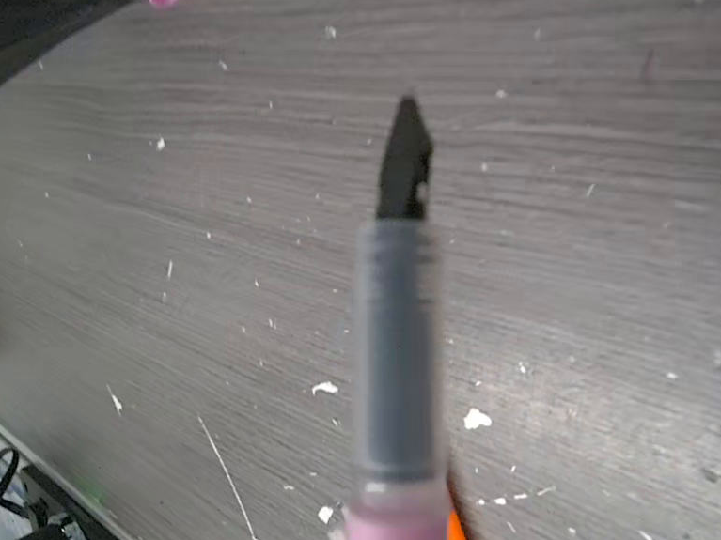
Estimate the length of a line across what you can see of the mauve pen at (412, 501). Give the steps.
True size: about 1.0 cm
Endpoints: (353, 501), (449, 501)
Apparent size = 449 - 353 = 96 px
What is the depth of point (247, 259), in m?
0.276
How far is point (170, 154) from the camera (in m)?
0.292
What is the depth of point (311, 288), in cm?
25.4
